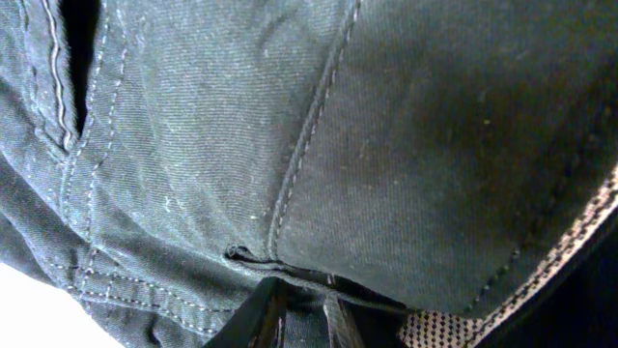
[request] Could you estimate how far the fabric near (435, 126) is from the camera (mm)? Format: JSON
[reply] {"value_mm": 63}
[request] Estimate the depth separation of the spot at (212, 280) relative to the spot at (325, 263). Report lengths in mm. Format: JSON
[reply] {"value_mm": 35}
[request] How far is the spot at (444, 137) from me, looking through this camera (mm)? Format: JSON
[reply] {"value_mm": 63}
